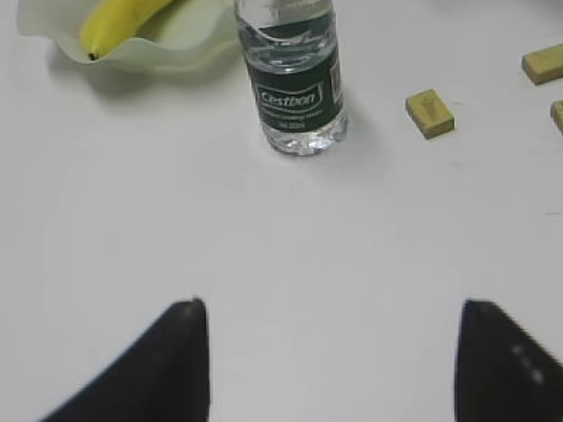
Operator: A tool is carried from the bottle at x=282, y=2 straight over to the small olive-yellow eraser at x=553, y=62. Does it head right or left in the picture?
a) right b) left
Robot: a
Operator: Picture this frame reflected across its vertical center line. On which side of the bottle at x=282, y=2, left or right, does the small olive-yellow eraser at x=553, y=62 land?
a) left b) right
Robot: a
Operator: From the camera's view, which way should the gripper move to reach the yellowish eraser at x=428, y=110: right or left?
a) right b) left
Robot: a
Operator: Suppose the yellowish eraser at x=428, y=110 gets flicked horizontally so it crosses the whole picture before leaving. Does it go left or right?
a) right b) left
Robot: b
